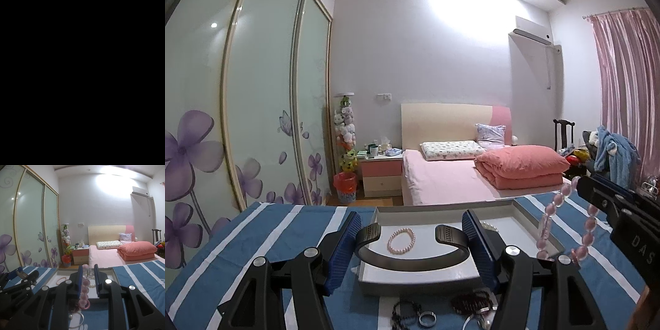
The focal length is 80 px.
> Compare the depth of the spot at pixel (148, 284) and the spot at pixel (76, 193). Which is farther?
The spot at pixel (76, 193)
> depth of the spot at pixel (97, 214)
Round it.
2.1 m
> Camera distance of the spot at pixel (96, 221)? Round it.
2.2 m
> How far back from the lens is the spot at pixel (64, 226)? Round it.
2.2 m
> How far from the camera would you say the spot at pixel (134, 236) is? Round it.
2.1 m
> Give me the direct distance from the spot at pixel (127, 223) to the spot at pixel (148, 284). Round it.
2.4 m
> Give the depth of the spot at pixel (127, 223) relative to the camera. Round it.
2.1 m
